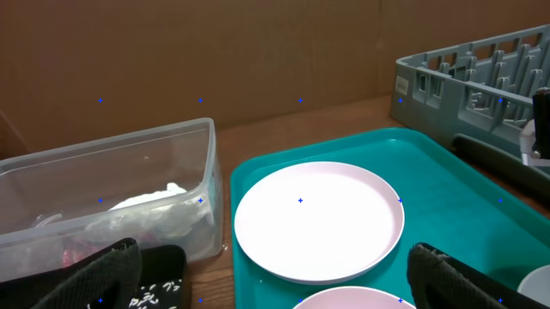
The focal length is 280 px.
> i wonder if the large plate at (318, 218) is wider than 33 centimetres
No.
